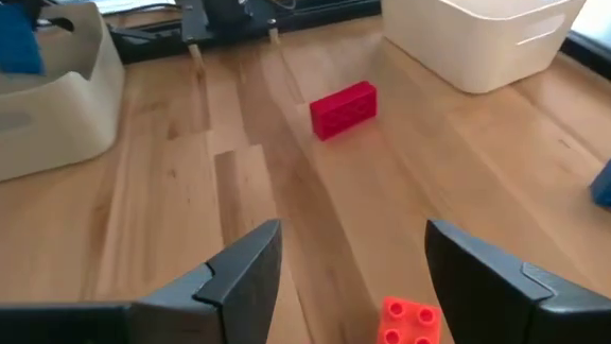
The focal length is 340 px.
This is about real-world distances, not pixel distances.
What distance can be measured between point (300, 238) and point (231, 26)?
13.21 inches

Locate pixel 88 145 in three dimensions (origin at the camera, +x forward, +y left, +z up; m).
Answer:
(0.324, 0.198, 0.024)

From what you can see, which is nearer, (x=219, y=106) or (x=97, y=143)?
(x=97, y=143)

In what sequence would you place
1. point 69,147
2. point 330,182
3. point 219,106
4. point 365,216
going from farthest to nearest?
point 219,106, point 69,147, point 330,182, point 365,216

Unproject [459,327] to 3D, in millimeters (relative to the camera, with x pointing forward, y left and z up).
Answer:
(82, -38, -38)

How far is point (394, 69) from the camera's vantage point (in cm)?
39.1

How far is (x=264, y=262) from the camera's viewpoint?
0.083 metres

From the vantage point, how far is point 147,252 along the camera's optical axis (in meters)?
0.257

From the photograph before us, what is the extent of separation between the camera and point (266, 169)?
30.3 centimetres

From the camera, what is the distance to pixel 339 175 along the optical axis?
0.942 feet

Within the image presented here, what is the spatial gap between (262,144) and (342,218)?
11.4 centimetres

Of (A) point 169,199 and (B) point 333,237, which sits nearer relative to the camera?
(B) point 333,237

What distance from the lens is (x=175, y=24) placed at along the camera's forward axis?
490 millimetres

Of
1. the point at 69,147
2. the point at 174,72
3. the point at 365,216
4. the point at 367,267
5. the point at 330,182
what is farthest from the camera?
the point at 174,72

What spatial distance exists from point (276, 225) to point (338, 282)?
138 mm

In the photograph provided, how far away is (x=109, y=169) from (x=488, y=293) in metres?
0.338

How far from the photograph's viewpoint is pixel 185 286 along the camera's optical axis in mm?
65

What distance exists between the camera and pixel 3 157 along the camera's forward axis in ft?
0.995

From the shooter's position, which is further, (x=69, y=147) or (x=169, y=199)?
(x=69, y=147)

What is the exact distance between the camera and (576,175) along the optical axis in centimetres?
25.7

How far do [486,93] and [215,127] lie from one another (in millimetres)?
279

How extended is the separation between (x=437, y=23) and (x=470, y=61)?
5.2cm

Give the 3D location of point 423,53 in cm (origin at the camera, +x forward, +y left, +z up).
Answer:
(38.1, -13.4, 13.4)
